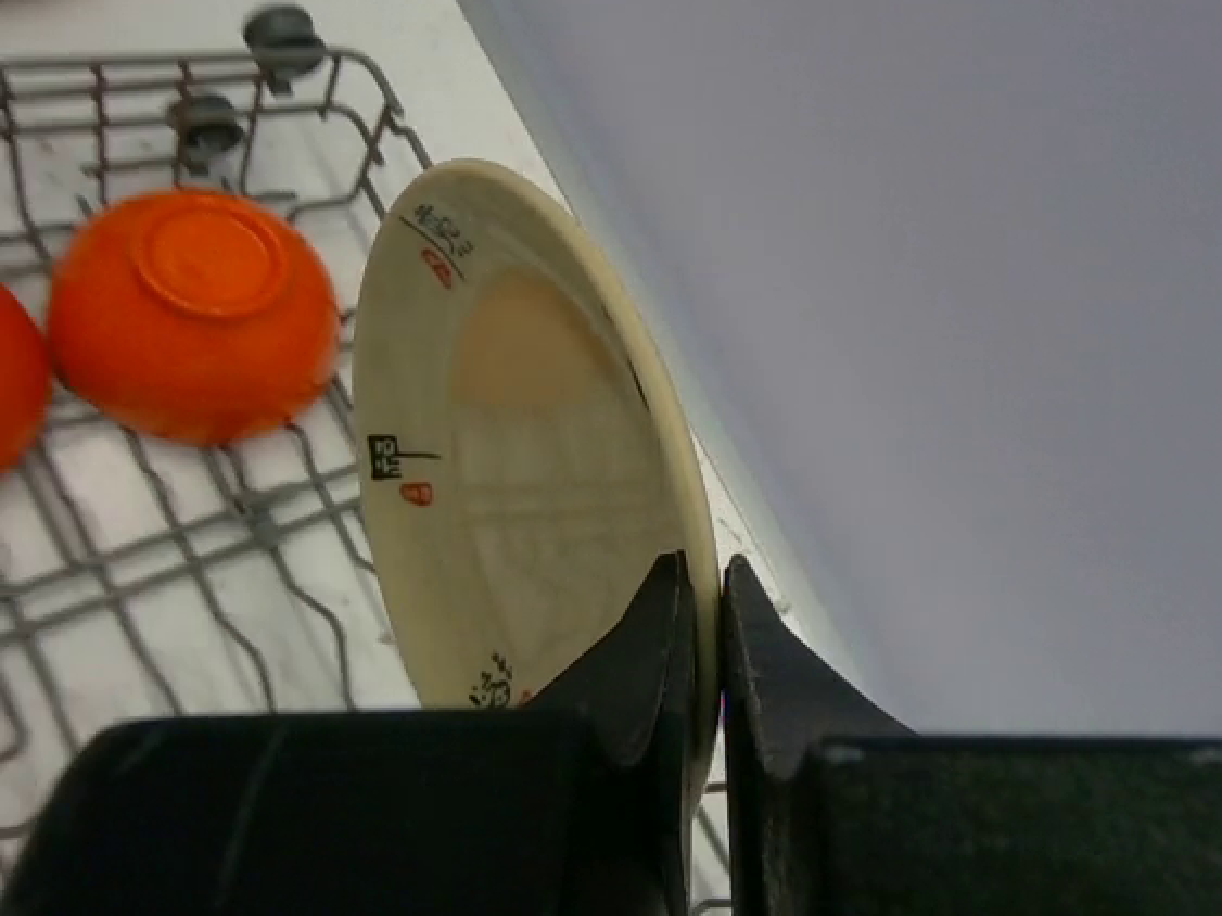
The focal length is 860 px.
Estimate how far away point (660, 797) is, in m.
0.07
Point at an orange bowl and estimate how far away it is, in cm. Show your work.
Pixel: (189, 309)
Edge pixels: (193, 192), (193, 443)
Size in pixels = 443 - 192 = 251 px
Physical size ≈ 9.9 cm
Depth = focal length * physical size / size in pixels = 860 * 9.9 / 251 = 33.9 cm
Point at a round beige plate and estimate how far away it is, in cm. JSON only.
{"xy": [528, 465], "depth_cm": 19.1}
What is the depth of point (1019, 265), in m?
0.38
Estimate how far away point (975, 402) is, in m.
0.41
